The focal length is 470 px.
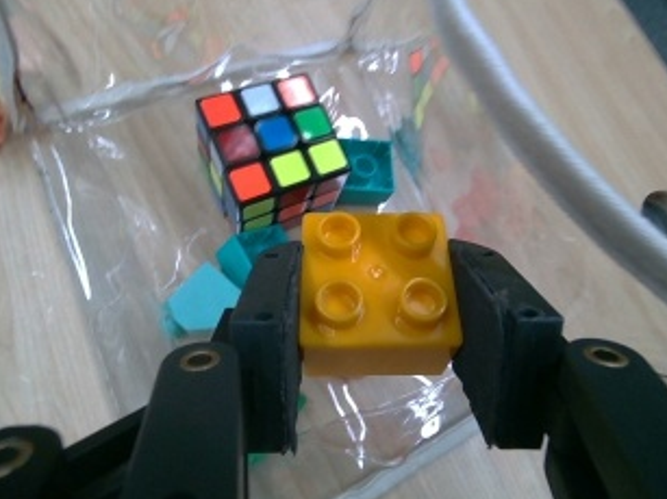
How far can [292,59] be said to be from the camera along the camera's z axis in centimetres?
29.3

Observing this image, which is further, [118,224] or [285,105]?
[118,224]

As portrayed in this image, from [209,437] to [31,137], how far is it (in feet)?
0.834

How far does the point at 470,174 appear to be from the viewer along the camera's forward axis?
30.0cm

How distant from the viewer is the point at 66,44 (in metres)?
0.266

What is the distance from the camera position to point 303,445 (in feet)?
0.761

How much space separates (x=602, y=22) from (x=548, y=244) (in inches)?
7.96

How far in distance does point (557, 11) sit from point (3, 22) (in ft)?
1.221

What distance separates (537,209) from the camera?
0.996ft

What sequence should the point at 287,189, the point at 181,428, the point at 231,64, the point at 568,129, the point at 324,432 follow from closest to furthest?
1. the point at 181,428
2. the point at 287,189
3. the point at 324,432
4. the point at 231,64
5. the point at 568,129

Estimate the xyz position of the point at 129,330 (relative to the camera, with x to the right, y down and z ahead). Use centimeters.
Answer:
(-9.9, 4.0, 23.0)

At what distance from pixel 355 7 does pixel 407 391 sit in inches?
9.78

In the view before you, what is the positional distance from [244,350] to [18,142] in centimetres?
24.2

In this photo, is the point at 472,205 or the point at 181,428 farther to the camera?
the point at 472,205

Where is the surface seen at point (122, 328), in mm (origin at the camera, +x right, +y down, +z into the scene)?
(-102, 38, 230)

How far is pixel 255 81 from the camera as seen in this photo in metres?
0.283

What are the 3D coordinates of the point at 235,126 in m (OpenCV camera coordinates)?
(-0.044, -0.055, 0.210)

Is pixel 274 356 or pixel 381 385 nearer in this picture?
pixel 274 356

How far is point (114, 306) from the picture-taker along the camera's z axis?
23.1cm

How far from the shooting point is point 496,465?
250mm

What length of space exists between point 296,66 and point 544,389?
10.46 inches

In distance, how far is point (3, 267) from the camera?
0.226 meters

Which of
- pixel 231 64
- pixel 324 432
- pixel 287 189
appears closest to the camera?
pixel 287 189
